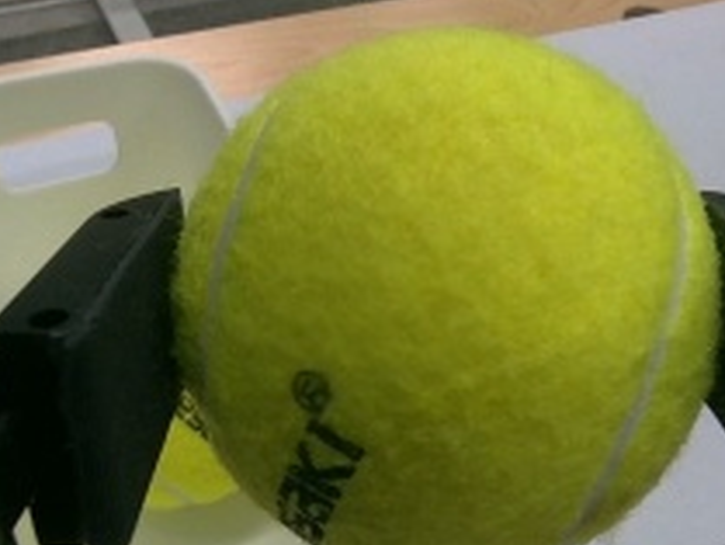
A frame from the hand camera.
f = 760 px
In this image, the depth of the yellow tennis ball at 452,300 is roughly 61 millimetres.
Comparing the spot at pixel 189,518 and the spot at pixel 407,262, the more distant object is the spot at pixel 189,518.
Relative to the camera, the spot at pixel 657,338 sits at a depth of 66 millimetres.
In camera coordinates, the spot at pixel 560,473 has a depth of 65 millimetres.
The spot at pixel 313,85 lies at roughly 72 millimetres from the camera.
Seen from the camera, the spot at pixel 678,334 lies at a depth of 68 millimetres.
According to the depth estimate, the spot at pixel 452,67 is 68 millimetres from the camera.
